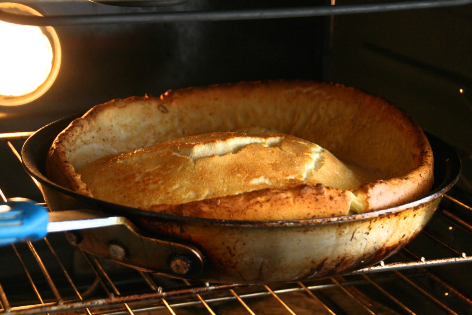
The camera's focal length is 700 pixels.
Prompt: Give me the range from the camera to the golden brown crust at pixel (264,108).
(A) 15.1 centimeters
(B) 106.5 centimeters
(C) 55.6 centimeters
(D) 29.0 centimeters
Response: (C) 55.6 centimeters

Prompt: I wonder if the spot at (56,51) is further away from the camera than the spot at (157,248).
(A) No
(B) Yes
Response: (B) Yes

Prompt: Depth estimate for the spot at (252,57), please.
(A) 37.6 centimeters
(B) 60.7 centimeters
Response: (B) 60.7 centimeters

